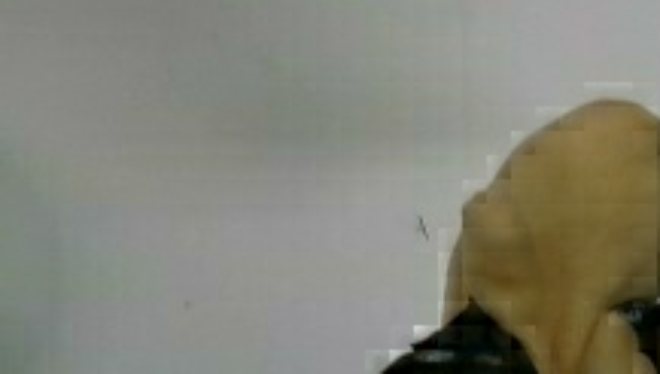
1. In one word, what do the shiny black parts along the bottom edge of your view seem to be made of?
Plastic
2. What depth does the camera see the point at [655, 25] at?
approx. 15.3 inches
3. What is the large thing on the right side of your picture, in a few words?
A smooth, rounded tan object
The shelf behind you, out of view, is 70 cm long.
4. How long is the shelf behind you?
The shelf behind you is 70 cm long.
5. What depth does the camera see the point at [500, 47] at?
approx. 15.5 inches
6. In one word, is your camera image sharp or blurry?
Blurry
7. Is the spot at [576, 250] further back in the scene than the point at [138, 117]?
nope
